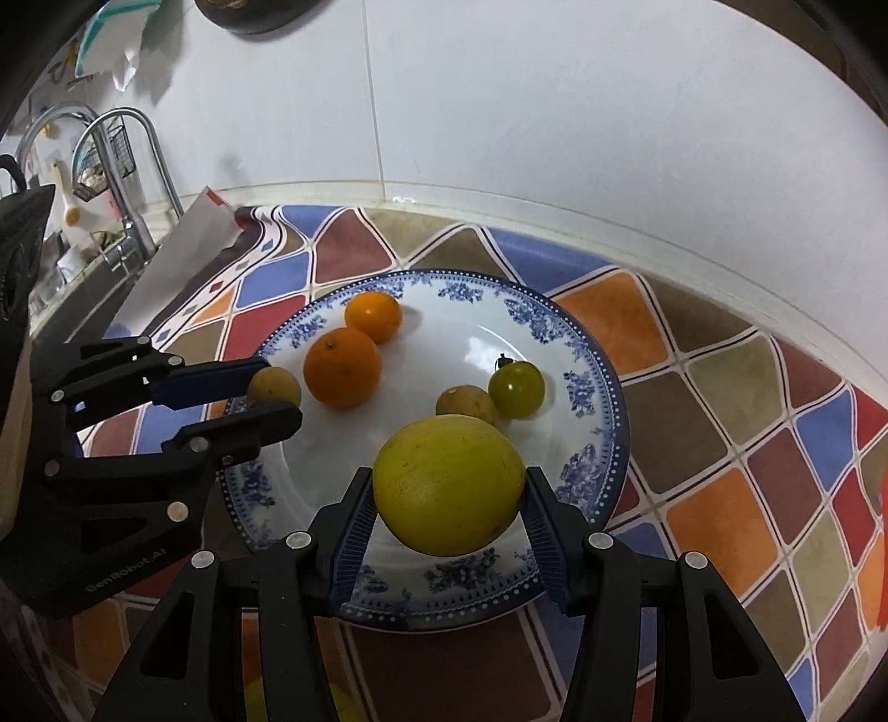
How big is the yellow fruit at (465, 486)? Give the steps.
Real size ≈ 4.8 cm
Edge pixels: (373, 486), (524, 486)
Size in pixels = 524 - 373 = 151 px
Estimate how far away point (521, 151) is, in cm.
18.9
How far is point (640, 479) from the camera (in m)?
0.151
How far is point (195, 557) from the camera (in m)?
0.060
